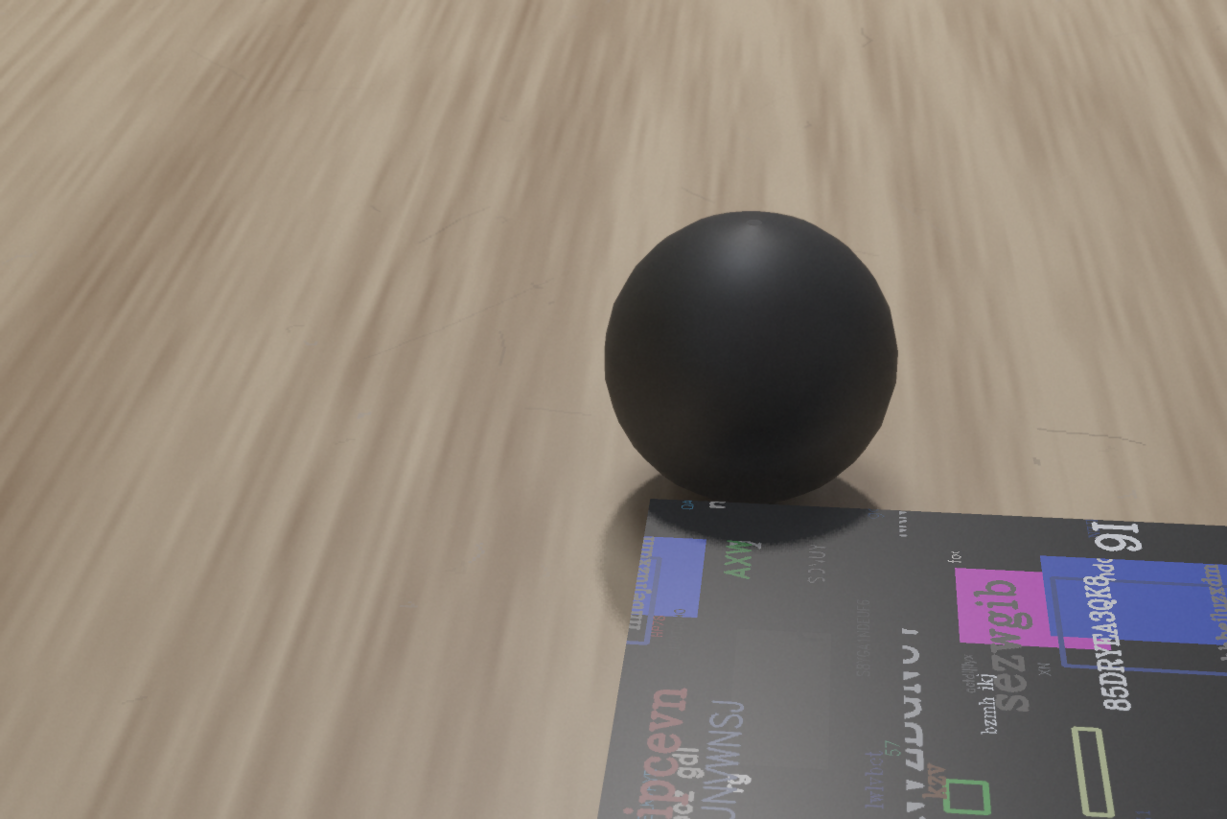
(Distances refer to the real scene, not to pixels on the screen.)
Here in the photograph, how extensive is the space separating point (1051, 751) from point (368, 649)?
93mm

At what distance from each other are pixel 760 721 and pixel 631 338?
7.1 centimetres

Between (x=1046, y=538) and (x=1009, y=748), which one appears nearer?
(x=1009, y=748)

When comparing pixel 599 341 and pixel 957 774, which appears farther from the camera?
pixel 599 341

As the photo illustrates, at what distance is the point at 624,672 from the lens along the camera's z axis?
0.268 meters

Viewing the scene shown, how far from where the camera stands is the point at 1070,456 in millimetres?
340

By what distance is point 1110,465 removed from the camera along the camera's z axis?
0.337 metres

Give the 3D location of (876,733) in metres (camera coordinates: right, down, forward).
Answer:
(0.031, 0.038, 0.257)

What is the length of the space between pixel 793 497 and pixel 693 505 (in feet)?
0.075

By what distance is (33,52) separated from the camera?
50.6 centimetres

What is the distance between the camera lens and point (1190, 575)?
0.286m

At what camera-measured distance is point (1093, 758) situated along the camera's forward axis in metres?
0.252

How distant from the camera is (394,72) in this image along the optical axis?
1.618ft

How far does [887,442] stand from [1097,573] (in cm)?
6.3

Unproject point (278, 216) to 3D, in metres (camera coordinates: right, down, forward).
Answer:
(-0.064, -0.037, 0.423)

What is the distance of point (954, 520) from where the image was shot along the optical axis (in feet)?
0.979

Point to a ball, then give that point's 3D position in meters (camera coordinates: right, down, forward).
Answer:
[751,357], at (0.019, -0.007, 0.301)

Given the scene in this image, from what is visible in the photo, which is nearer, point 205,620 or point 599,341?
point 205,620
